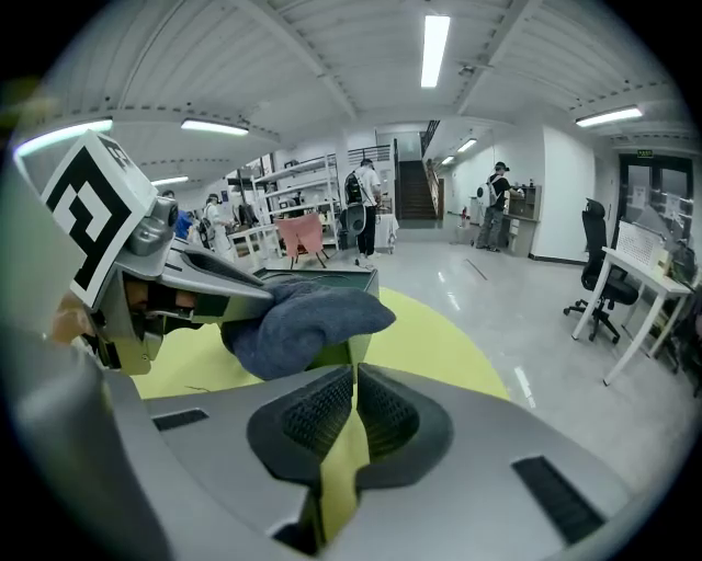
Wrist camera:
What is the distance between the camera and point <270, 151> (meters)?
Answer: Around 3.335 meters.
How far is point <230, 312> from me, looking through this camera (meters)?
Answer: Looks like 0.118 meters.
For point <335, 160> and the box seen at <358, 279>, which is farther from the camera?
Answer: The farther one is point <335, 160>.
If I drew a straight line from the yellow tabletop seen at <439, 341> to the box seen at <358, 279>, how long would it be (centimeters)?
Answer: Estimated: 15.1 centimeters.
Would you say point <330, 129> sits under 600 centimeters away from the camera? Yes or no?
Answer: yes
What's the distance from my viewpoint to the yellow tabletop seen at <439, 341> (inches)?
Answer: Somewhere near 8.8 inches.
